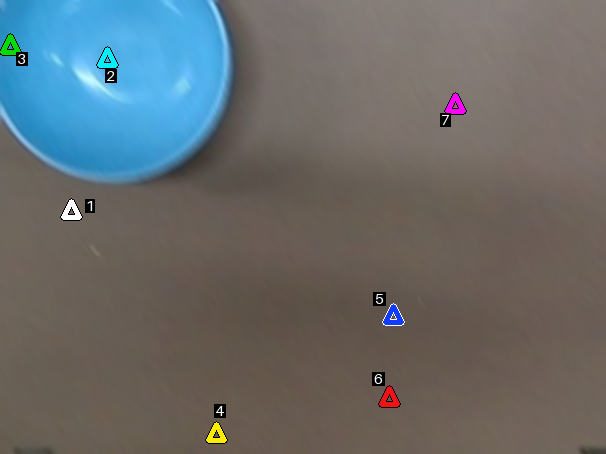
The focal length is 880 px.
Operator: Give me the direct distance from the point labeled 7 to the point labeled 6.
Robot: About 7.6 inches.
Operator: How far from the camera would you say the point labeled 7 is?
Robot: About 20.9 inches.
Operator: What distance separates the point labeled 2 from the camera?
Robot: About 20.8 inches.
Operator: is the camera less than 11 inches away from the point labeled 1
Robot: No.
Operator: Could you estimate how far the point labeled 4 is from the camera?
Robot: About 23.3 inches.
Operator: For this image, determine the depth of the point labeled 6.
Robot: About 22.8 inches.
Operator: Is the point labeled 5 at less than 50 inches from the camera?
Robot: Yes.
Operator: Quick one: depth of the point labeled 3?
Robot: About 19.8 inches.
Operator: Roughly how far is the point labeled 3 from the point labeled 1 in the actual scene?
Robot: About 4.5 inches.
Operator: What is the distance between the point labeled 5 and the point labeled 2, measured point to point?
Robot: About 9.3 inches.
